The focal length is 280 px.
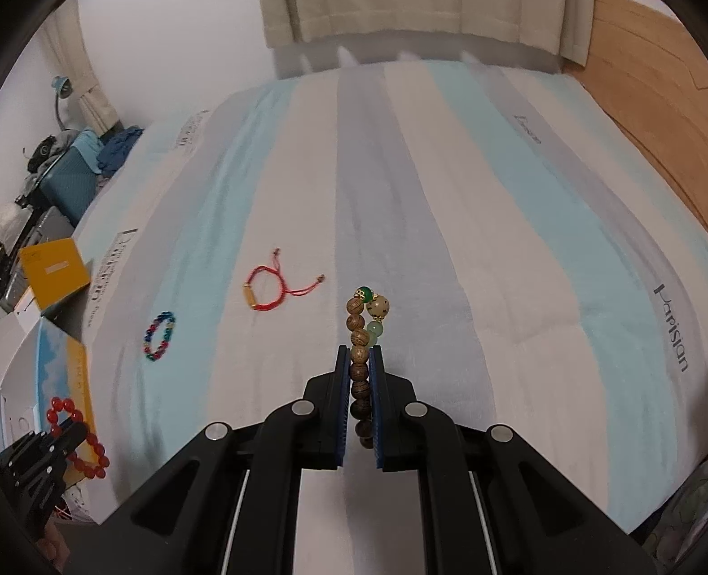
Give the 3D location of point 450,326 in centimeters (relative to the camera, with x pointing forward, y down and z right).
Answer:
(27.5, 4.1, 10.1)

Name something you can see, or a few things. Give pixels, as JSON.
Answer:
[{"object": "red bracelet", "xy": [99, 449]}, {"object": "brown wooden bead bracelet", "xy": [360, 345]}]

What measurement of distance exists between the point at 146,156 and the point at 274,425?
1.108 metres

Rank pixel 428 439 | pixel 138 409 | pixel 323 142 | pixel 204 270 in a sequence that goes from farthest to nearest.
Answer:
pixel 323 142 > pixel 204 270 > pixel 138 409 > pixel 428 439

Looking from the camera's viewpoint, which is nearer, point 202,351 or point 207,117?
point 202,351

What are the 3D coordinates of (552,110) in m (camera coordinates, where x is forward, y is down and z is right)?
(0.543, -0.539, 0.596)

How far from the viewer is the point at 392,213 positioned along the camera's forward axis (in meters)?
0.380

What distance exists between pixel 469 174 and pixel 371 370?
43.6cm

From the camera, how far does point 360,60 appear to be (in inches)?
30.83

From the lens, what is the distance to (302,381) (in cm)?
26.3

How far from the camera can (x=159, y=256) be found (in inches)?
16.15

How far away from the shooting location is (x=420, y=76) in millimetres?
665

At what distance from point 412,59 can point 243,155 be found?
2.538 feet

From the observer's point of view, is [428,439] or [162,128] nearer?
[428,439]

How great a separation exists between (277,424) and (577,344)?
12.75 inches

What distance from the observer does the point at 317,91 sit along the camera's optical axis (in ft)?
2.266

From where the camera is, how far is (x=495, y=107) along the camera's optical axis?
1.857 feet

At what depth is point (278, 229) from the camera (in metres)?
0.395
